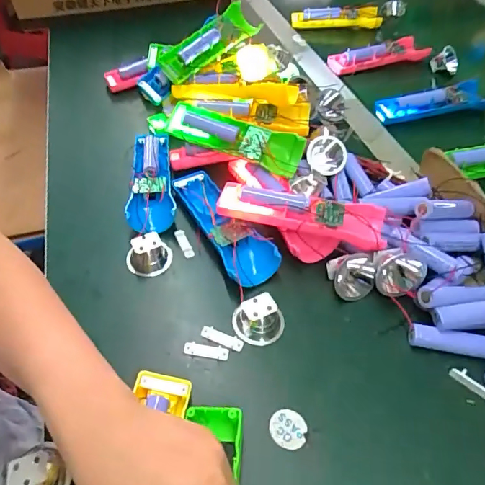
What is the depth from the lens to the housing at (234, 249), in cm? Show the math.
Edge pixels: (193, 172), (264, 283)
Actual size across the view ≈ 13.8 cm
Size in the image = √((264 − 193)² + (283 − 172)²) = 132 px
Focal length ≈ 440 px
Distance from the camera = focal length × actual size / size in the image = 440 × 13.8 / 132 = 46.0 cm
